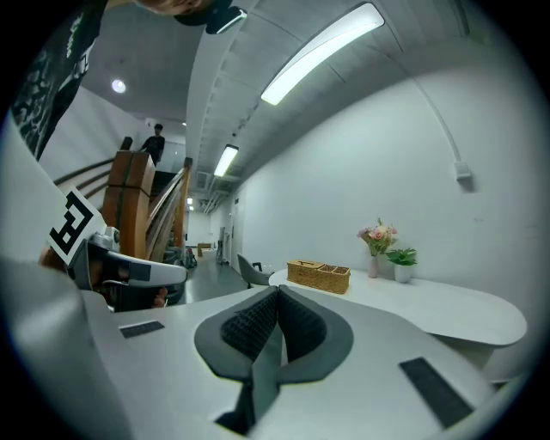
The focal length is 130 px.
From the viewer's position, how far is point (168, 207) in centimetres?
115.4

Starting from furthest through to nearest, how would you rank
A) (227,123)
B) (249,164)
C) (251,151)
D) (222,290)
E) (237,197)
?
1. (237,197)
2. (249,164)
3. (251,151)
4. (222,290)
5. (227,123)

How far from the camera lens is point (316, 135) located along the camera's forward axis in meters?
1.31

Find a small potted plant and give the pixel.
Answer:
[402,255]

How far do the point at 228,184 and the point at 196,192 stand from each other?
1.25m

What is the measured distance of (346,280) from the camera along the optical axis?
1.751ft

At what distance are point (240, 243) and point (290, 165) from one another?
220.1 centimetres

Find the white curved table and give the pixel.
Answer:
[446, 310]

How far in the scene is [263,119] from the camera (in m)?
1.72

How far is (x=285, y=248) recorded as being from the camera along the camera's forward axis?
1599 millimetres

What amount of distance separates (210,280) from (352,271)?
271.1cm

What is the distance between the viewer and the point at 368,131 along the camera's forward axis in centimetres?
83.3

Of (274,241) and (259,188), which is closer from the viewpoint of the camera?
(274,241)

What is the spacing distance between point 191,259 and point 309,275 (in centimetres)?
395.5

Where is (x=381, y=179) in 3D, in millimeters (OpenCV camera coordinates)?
(744, -311, 772)

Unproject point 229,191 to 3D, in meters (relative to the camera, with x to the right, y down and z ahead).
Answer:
(-1.679, -1.086, 4.334)

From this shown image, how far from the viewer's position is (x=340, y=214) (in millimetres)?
1038

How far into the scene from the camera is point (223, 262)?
407.2 centimetres

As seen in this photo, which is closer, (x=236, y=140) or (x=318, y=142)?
(x=318, y=142)
